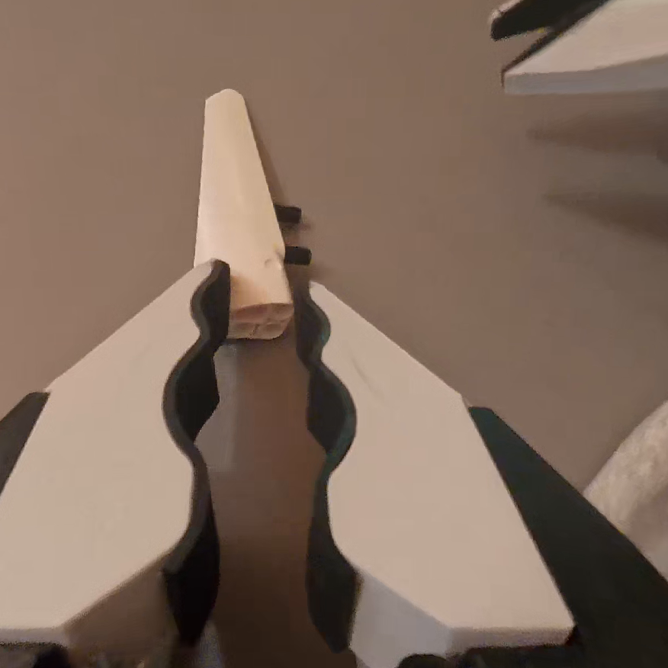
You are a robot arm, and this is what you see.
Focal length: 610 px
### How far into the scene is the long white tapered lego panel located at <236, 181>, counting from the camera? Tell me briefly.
That's 6.7 inches.

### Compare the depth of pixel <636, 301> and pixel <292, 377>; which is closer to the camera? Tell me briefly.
It looks like pixel <292, 377> is nearer.

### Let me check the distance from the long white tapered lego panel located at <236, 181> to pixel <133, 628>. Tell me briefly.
I get 5.1 inches.

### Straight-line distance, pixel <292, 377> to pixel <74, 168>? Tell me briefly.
My estimate is 3.4 inches.

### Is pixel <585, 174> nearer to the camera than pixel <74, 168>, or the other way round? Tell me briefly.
The nearer one is pixel <74, 168>.

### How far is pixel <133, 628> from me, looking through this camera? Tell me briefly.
2.5 inches.

